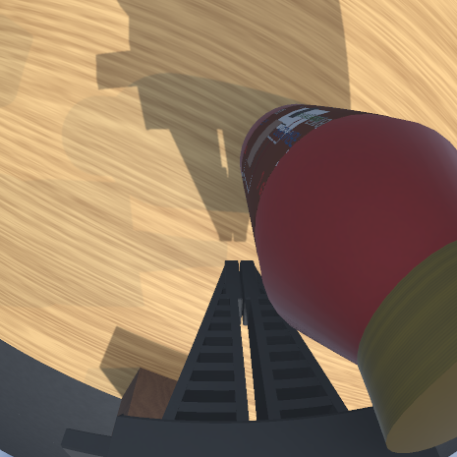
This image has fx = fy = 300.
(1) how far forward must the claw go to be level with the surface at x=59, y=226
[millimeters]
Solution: around 19 millimeters
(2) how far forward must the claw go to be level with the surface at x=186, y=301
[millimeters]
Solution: around 18 millimeters
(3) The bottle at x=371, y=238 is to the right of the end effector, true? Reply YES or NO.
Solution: YES
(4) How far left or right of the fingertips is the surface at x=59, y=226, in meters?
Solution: left by 0.094 meters
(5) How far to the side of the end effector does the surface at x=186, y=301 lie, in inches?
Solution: left by 1.1 inches
